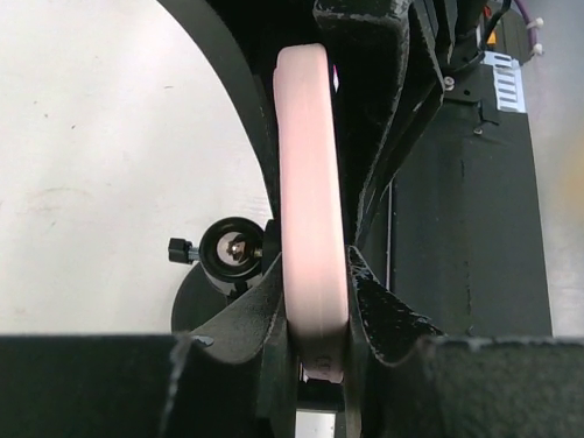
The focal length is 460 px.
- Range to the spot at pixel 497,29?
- approximately 46.0 cm
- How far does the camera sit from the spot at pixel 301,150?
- approximately 9.9 cm
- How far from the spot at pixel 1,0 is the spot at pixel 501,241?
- approximately 49.7 cm
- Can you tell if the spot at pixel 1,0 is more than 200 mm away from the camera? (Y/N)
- Y
